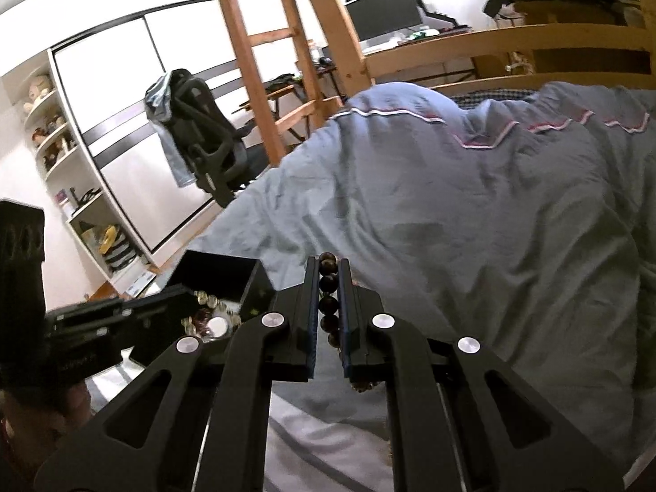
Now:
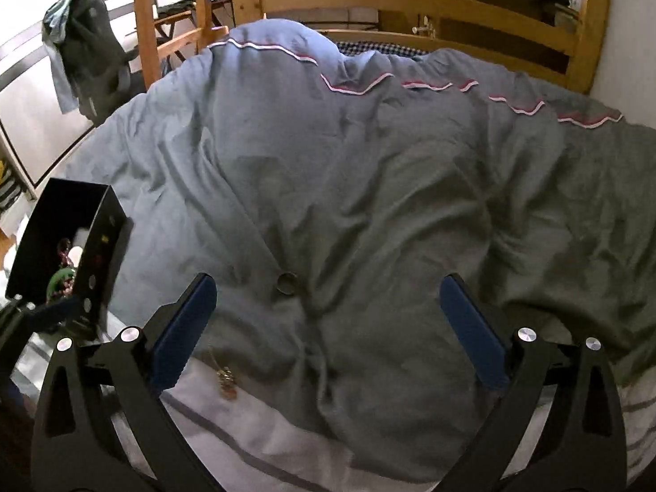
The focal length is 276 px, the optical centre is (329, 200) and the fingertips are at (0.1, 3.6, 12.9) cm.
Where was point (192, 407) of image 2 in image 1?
[350, 476]
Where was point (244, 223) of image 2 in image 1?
[413, 291]
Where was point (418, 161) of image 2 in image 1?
[573, 207]
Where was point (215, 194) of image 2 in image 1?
[376, 263]
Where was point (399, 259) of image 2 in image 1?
[575, 306]
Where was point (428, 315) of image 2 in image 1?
[601, 354]
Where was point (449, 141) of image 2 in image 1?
[592, 180]
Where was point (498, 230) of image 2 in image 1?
[640, 259]
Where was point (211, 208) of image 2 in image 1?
[377, 278]
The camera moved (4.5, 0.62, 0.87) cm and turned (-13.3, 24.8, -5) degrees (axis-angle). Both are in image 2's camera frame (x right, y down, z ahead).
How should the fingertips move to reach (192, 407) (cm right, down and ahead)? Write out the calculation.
In image 1: (350, 476)
Lens distortion: too large to triangulate
Estimated depth ≈ 15.2 cm
Right of the camera ≈ -10.9 cm
Down from the camera ≈ 16.4 cm
From the fingertips = (right, down, depth) − fingertips = (-10.9, 16.4, 15.2) − (0.1, 3.6, 12.9) = (-11.0, 12.8, 2.3) cm
Between the fingers? no
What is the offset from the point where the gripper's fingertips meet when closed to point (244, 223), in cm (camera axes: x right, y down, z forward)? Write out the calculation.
In image 1: (413, 291)
Lens distortion: too large to triangulate
Estimated depth ≈ 24.8 cm
Right of the camera ≈ -7.9 cm
Down from the camera ≈ 2.1 cm
From the fingertips = (right, down, depth) − fingertips = (-7.9, 2.1, 24.8) − (0.1, 3.6, 12.9) = (-8.0, -1.5, 11.9) cm
Between the fingers? no
